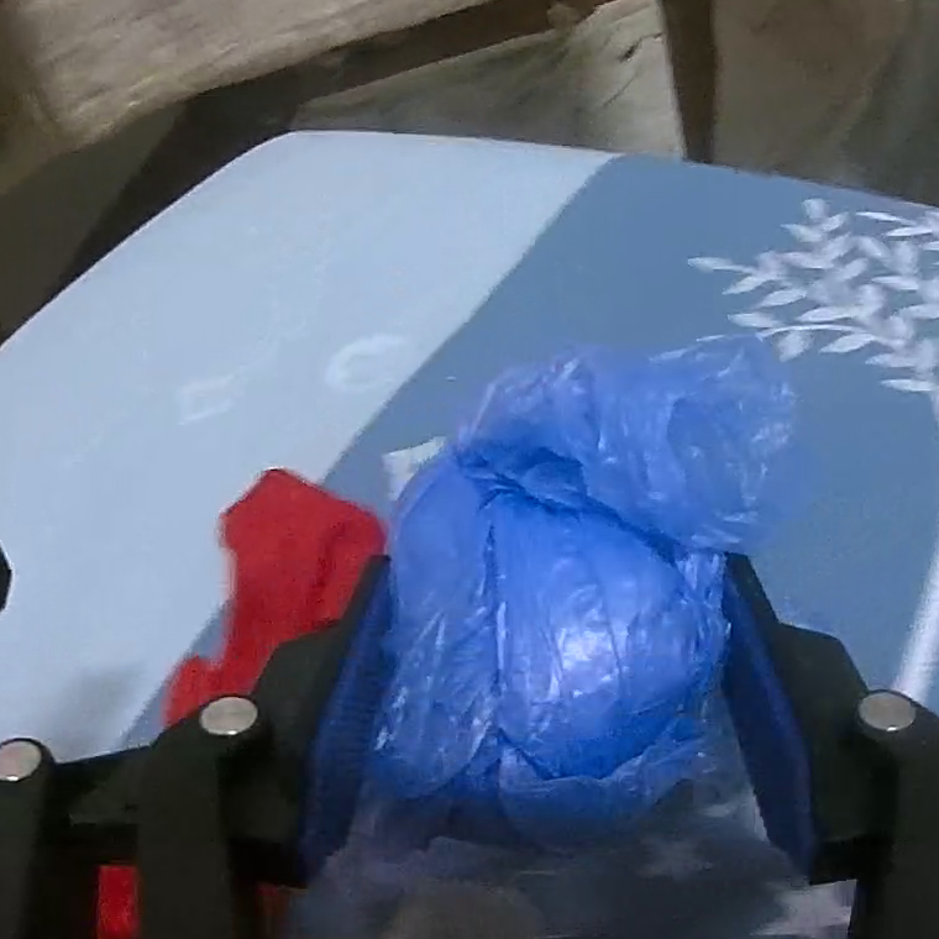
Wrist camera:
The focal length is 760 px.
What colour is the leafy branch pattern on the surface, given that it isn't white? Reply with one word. White
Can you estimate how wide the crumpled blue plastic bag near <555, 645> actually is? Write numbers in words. Two inches
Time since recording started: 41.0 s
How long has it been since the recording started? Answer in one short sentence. It has been 41.0 seconds since the recording started.
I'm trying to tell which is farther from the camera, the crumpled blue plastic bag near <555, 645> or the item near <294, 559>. The item near <294, 559>
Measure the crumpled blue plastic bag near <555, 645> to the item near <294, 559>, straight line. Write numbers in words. Four inches
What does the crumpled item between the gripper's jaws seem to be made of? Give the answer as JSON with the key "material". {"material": "thin plastic"}
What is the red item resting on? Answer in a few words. The blue and white surface
